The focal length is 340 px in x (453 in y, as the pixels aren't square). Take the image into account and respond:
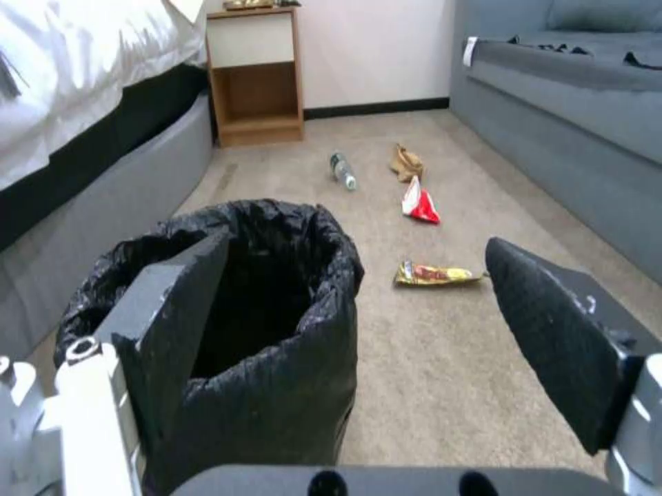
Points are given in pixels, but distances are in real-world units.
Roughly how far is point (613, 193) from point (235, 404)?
3.145 ft

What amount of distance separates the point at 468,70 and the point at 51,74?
1.51 meters

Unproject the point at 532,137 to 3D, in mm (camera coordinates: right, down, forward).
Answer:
(664, -272, 1102)

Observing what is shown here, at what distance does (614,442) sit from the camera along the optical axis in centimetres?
8.2

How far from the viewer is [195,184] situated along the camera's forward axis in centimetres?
125.1

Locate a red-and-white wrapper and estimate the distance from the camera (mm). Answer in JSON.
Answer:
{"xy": [419, 204], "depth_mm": 1012}

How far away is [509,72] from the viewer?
1.19 m

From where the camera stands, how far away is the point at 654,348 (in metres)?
0.08

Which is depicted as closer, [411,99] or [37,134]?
[37,134]

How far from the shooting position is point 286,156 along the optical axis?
1473mm

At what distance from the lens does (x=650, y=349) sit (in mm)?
77

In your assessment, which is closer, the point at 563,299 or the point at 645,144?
the point at 563,299

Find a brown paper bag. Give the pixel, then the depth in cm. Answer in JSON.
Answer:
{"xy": [406, 162], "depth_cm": 120.0}

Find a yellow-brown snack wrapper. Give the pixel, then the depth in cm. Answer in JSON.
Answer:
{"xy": [434, 273], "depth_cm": 77.6}

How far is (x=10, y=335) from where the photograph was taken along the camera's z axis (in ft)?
2.04

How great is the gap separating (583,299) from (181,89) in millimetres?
1458

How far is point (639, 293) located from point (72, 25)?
4.038 feet

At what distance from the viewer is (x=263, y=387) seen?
0.773 feet

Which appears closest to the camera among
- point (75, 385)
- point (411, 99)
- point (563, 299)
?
point (75, 385)

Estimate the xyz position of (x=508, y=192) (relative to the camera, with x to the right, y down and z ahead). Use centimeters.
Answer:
(57.8, -13.3, 108.8)

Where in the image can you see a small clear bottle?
(343,169)
